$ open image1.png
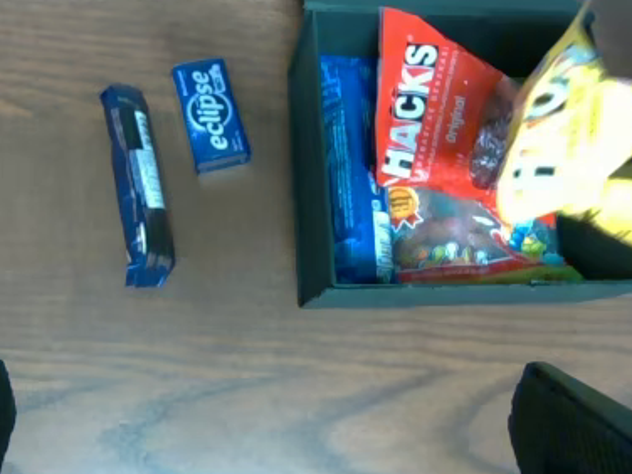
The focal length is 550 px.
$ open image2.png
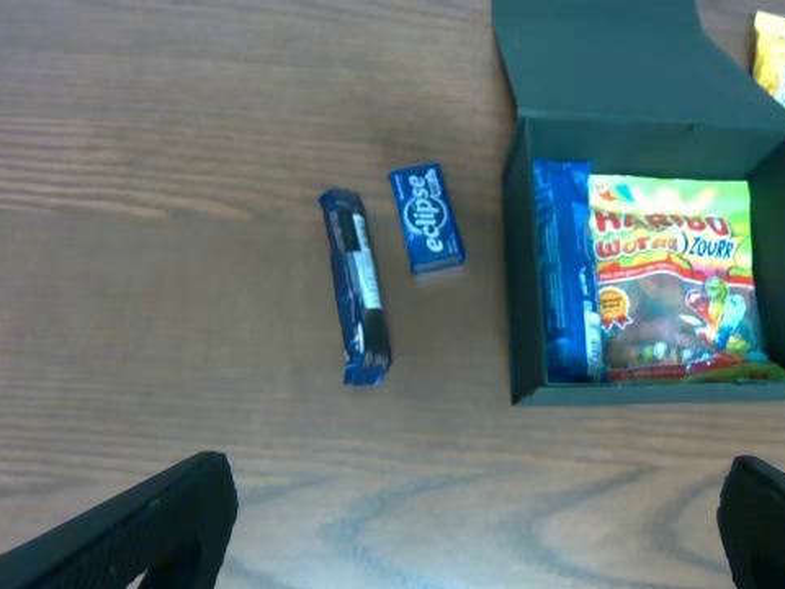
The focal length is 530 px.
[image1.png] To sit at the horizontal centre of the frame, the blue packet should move right.
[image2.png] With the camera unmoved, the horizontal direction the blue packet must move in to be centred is left.
